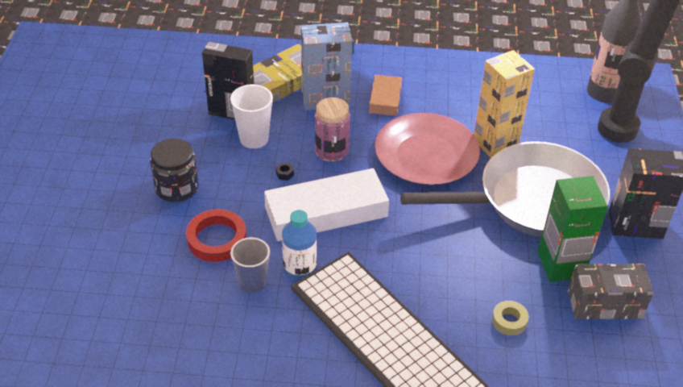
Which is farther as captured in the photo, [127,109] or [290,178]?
[127,109]

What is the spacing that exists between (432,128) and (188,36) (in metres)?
0.629

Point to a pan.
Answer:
[521, 183]

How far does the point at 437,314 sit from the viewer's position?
5.323 ft

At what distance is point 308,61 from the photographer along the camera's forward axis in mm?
1902

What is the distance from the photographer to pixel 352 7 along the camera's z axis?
3908 mm

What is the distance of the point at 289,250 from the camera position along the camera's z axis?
63.71 inches

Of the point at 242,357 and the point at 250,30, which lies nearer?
the point at 242,357

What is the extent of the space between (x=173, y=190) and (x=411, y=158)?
0.479m

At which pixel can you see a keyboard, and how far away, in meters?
(381, 328), 1.582 meters

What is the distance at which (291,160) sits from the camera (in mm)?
1885

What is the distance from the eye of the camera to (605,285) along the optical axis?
158.2 cm

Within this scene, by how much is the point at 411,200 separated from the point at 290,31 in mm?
2191

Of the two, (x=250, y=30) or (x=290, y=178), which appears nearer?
(x=290, y=178)

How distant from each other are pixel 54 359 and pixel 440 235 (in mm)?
716

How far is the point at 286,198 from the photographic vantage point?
1.747 m

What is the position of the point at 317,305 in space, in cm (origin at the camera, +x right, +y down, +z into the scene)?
(-4.1, 19.2, 161.4)

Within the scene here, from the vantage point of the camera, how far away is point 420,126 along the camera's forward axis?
1949 mm

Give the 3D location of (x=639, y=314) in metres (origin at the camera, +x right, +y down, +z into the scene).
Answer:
(0.512, 0.207, 1.615)
